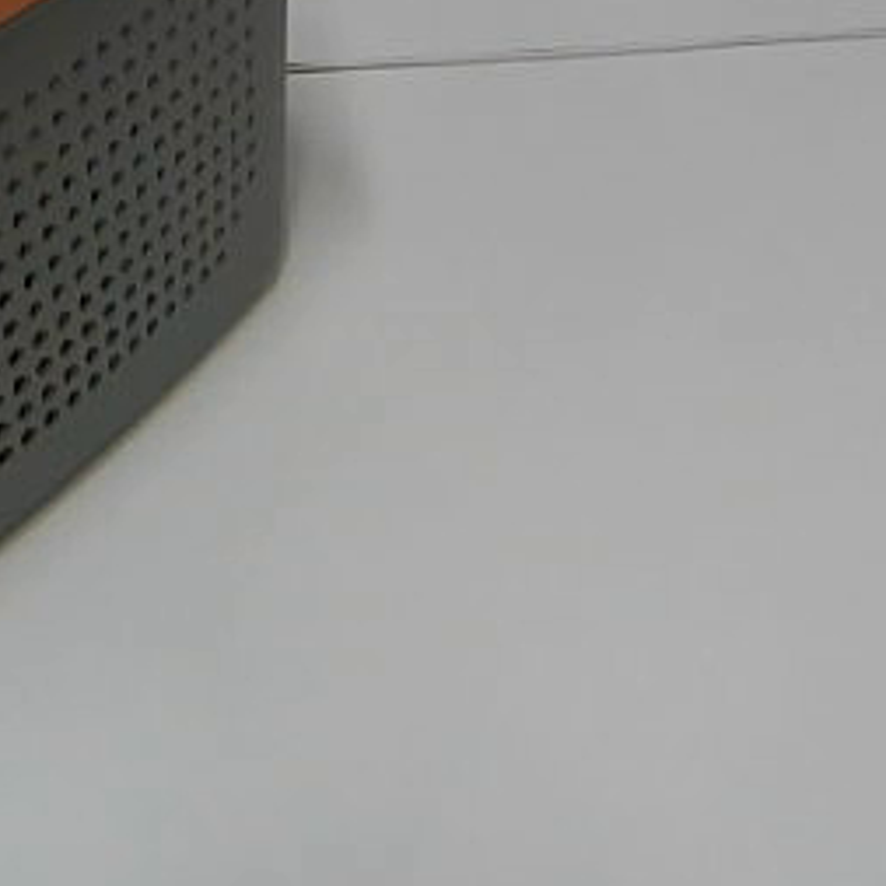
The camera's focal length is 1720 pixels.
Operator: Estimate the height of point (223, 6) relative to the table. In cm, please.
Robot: 12.8 cm
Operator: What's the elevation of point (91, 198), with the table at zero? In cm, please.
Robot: 9.9 cm
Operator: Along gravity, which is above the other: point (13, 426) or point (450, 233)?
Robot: point (13, 426)
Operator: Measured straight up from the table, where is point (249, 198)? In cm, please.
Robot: 5.1 cm
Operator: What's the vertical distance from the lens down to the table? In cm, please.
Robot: 38.7 cm
